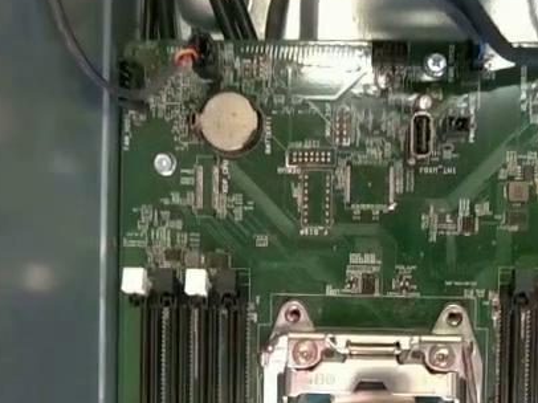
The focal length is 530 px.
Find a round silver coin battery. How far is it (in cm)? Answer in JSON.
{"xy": [228, 119], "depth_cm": 17.8}
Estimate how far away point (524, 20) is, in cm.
19.5
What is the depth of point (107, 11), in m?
0.177
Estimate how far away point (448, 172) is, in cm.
18.3
